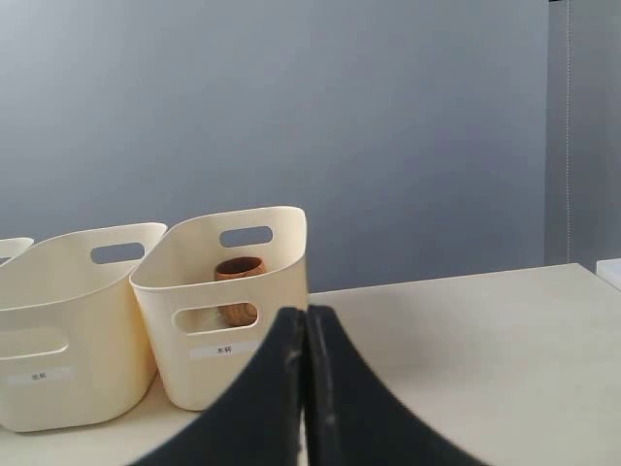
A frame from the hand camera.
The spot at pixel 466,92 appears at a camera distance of 914 mm.
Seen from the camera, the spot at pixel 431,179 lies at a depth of 962 mm.
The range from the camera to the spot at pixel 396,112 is 921 mm.
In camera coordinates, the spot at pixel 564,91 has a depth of 889 mm.
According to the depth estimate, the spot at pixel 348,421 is 70 mm from the camera.
